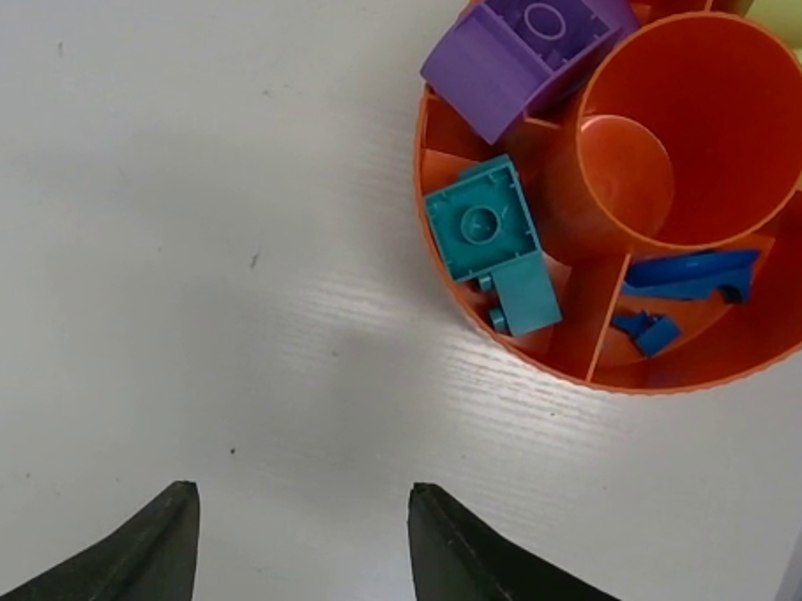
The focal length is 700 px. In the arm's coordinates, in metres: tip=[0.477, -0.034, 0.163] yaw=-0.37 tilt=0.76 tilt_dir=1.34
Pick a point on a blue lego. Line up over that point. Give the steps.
Blue lego: at (693, 276)
Spot straight below the gripper: (356, 403)
Offset right in the image ≈ 0.126 m
Offset up in the image ≈ 0.053 m
Image right, in the arm's axes = (cos(yaw), sin(yaw)) = (cos(-0.37), sin(-0.37)) = (0.932, -0.362)
Image up, in the arm's axes = (-sin(yaw), cos(yaw)) = (0.362, 0.932)
Move = offset right * image right + offset up * image up = 0.126 * (0.932, -0.362) + 0.053 * (0.362, 0.932) = (0.137, 0.004) m
Goal = tip + move = (0.477, -0.034) + (0.137, 0.004) = (0.614, -0.030) m
Distance to move = sqrt(0.137^2 + 0.004^2) = 0.137 m
Lined up already (within 0.02 m)? 0.137 >= 0.02, so no
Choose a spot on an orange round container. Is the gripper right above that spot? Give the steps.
Orange round container: at (677, 156)
Spot straight below the gripper: (356, 403)
Offset right in the image ≈ 0.125 m
Offset up in the image ≈ 0.100 m
Image right, in the arm's axes = (cos(yaw), sin(yaw)) = (cos(-0.37), sin(-0.37)) = (0.932, -0.362)
Image up, in the arm's axes = (-sin(yaw), cos(yaw)) = (0.362, 0.932)
Move = offset right * image right + offset up * image up = 0.125 * (0.932, -0.362) + 0.100 * (0.362, 0.932) = (0.153, 0.048) m
Goal = tip + move = (0.477, -0.034) + (0.153, 0.048) = (0.630, 0.014) m
Distance to move = sqrt(0.153^2 + 0.048^2) = 0.160 m
Lined up (within 0.02 m)? 0.160 >= 0.02, so no
